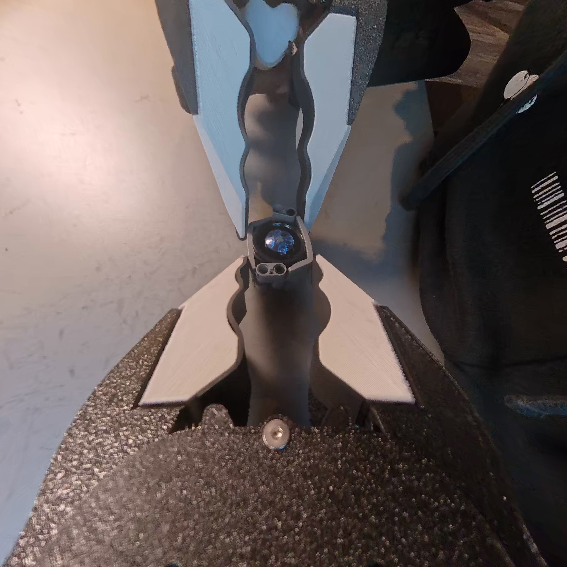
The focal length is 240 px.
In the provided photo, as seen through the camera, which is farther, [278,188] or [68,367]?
[278,188]

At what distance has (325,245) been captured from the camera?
0.575 feet

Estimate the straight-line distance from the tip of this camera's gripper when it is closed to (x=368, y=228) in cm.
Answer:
7.8

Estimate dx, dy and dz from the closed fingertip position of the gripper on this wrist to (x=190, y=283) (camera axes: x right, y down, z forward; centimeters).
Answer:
(-6.0, 1.5, 0.2)

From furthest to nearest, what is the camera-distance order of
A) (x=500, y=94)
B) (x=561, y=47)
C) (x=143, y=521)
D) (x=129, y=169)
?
(x=129, y=169) > (x=500, y=94) > (x=561, y=47) > (x=143, y=521)

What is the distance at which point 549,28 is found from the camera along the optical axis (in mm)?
109

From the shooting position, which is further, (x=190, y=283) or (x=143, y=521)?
(x=190, y=283)

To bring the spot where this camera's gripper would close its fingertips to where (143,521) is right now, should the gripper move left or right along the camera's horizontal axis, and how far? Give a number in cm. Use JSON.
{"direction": "left", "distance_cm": 2.4}

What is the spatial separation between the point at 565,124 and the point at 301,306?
0.496ft

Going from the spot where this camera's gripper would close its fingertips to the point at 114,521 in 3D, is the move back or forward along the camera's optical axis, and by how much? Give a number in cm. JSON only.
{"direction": "back", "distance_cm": 11.2}

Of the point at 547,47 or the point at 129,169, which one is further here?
the point at 129,169

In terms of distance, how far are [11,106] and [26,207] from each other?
85 millimetres

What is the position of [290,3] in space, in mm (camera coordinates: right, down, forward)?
(3, -130, 111)

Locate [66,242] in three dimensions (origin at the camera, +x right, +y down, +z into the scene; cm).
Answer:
(-13.7, -2.6, 15.1)

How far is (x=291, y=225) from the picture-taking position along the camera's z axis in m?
0.141

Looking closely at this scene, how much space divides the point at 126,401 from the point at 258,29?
0.561ft

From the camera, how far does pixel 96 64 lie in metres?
0.191

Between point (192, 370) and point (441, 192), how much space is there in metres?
0.192

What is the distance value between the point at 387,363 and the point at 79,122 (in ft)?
0.830

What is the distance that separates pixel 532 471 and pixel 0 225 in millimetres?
329

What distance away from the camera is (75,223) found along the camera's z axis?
15.5 cm

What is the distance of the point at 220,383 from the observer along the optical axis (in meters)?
0.067

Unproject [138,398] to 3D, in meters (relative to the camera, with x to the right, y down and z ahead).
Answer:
(-0.038, 0.030, 0.063)

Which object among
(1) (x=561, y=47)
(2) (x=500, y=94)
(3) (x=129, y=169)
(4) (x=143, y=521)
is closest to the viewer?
(4) (x=143, y=521)

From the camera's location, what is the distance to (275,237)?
0.135 m

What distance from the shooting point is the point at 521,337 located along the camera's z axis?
0.368 ft

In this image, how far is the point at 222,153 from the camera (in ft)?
0.391
